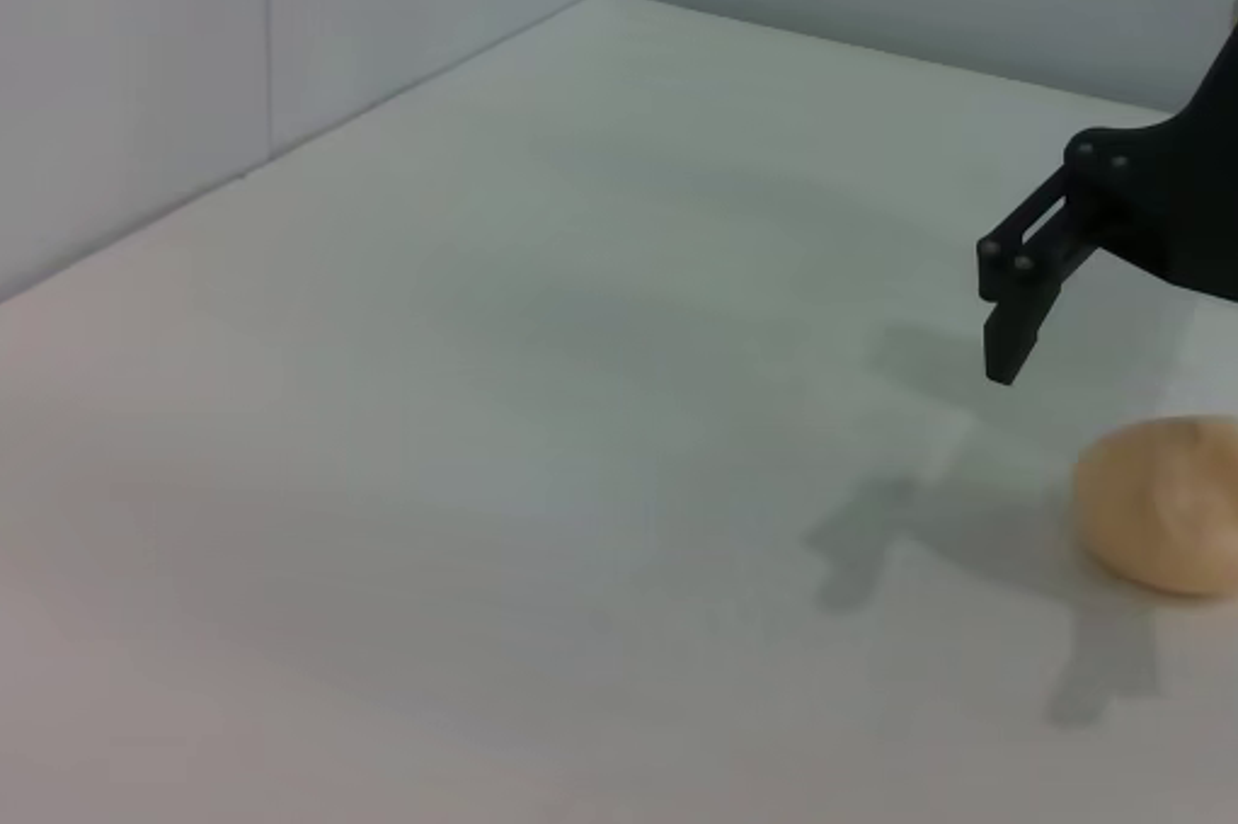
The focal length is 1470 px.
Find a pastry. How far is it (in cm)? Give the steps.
Location: (1183, 502)
Edges: (1181, 418), (1181, 597)
Span in pixels = 597 - 418 = 179 px
Actual span: about 5.6 cm
Depth = focal length * actual span / span in pixels = 1470 * 5.6 / 179 = 46.0 cm
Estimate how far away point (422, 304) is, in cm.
56.1
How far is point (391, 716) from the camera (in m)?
0.376
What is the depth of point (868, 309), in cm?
60.9
